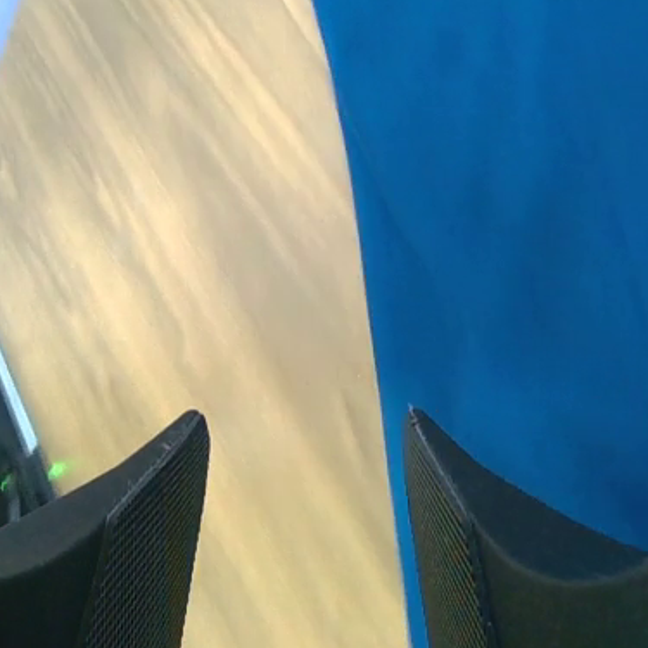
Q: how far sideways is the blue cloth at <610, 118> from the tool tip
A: 3.5 in to the right
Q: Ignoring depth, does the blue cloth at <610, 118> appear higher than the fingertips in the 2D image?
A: yes
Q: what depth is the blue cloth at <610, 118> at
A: 7.7 in
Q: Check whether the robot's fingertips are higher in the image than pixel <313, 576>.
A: yes
